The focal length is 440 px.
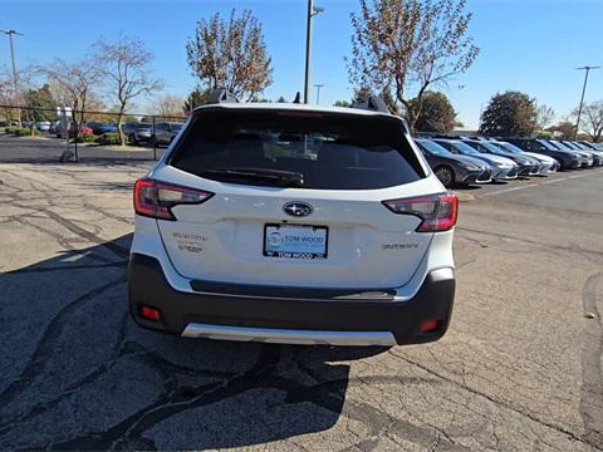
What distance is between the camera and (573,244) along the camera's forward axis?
7564 millimetres

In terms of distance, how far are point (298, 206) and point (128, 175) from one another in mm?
13443

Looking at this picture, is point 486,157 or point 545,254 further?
point 486,157

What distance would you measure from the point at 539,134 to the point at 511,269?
238 ft

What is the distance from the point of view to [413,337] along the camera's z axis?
252 centimetres

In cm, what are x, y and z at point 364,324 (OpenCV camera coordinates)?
(35, 54, 242)

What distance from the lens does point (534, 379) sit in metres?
3.14

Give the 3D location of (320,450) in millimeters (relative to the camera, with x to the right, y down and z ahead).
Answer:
(100, 1174, 2296)

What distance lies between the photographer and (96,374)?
9.21 ft

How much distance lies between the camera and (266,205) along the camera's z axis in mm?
2329

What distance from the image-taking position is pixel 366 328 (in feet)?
7.96

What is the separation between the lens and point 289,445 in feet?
7.61

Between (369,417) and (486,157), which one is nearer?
(369,417)

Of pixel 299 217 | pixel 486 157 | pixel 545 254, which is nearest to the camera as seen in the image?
pixel 299 217

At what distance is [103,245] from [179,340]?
9.67ft

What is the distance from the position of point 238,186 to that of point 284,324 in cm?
79

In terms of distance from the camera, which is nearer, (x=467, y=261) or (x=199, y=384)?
(x=199, y=384)

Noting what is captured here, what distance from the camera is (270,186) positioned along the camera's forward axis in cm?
238

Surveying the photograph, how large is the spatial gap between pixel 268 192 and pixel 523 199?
13.1m

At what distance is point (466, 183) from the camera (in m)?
15.3

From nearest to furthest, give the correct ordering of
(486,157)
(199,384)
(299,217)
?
(299,217), (199,384), (486,157)

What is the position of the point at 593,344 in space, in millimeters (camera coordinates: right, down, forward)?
(2429, 989, 3732)

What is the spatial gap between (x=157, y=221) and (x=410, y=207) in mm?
1414
